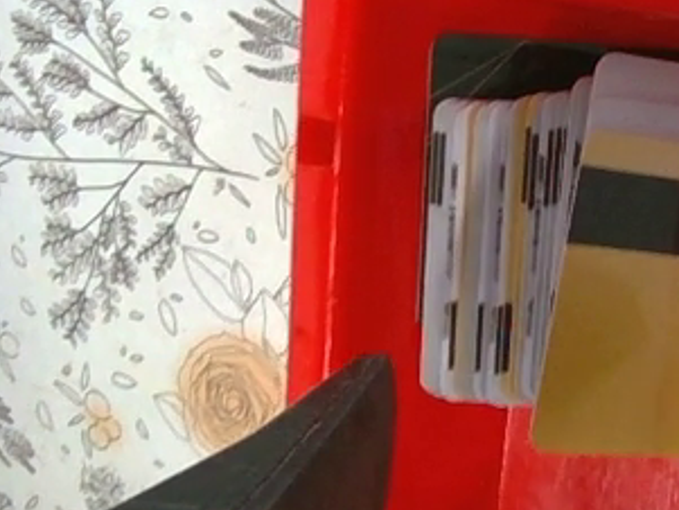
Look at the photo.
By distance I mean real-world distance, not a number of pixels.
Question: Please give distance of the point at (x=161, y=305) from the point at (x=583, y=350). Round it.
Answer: 16 cm

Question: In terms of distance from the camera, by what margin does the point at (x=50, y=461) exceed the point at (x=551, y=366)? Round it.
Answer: 17 cm

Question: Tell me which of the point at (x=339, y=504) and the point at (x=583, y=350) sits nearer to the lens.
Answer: the point at (x=339, y=504)

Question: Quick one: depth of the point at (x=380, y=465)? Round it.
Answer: 14 cm

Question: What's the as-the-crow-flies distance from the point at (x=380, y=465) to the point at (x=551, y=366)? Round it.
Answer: 4 cm

